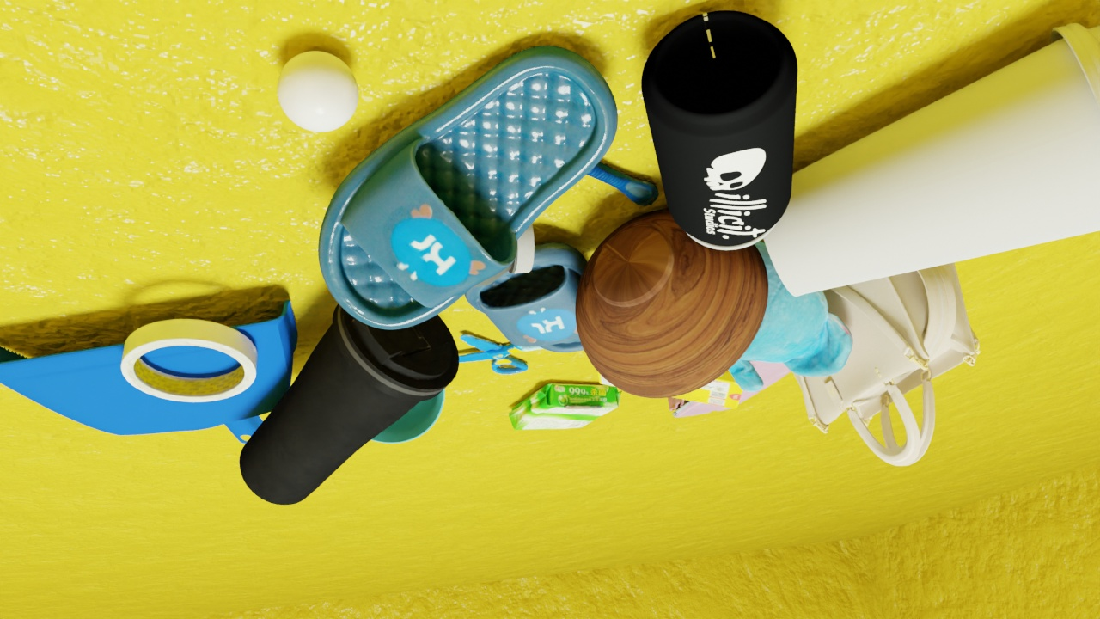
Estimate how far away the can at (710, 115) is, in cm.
46.6
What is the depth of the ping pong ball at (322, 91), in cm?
40.5
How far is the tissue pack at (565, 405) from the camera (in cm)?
95.0
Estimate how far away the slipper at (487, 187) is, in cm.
45.5
